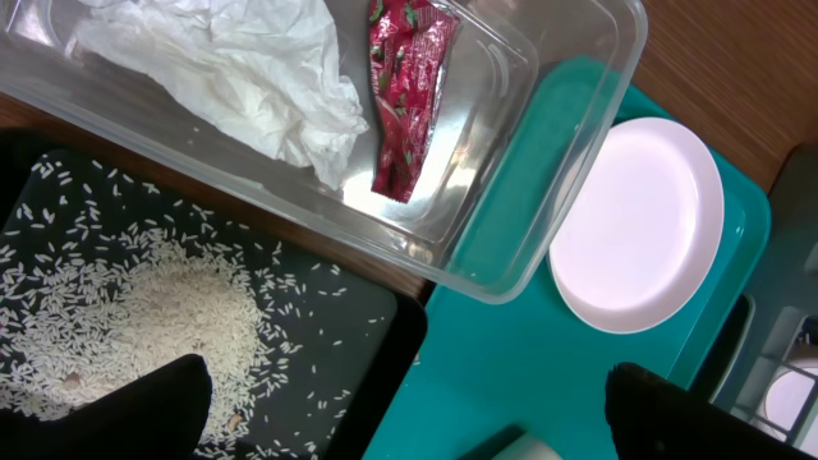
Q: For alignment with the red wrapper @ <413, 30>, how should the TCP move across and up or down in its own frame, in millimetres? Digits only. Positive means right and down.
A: (1, -71)
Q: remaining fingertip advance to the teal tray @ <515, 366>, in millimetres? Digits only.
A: 205
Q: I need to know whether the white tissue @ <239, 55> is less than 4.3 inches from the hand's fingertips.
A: no
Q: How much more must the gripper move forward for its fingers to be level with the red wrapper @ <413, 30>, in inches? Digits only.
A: 8.4
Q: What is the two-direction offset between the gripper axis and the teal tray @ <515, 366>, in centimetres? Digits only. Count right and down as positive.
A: (9.2, 19.5)
